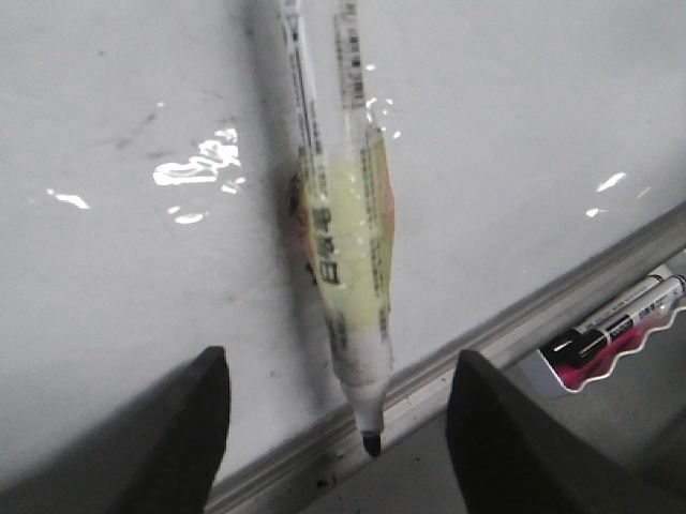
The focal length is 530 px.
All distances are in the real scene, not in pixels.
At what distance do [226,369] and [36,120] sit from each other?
6.1 cm

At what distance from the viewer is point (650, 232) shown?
0.235m

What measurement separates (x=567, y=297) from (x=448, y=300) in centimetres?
6.1

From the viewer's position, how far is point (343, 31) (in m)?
0.111

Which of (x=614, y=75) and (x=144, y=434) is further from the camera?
(x=614, y=75)

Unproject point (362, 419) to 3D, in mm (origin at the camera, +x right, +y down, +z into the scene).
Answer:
(5, 47, 135)

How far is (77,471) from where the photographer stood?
66 mm

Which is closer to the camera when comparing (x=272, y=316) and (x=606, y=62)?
(x=272, y=316)

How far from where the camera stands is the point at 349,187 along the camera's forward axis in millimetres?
117

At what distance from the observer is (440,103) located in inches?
6.19

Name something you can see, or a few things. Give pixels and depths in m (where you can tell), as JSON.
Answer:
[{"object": "marker", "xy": [349, 268], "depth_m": 0.122}, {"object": "small holder", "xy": [611, 343]}]

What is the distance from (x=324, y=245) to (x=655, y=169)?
7.02 inches

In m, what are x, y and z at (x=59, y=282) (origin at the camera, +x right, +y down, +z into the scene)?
(-0.058, 0.010, 0.110)

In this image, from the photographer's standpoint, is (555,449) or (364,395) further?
(364,395)

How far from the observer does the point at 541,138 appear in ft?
0.606

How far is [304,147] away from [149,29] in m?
0.041

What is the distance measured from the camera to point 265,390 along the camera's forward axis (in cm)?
13.8

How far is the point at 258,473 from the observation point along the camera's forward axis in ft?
0.458
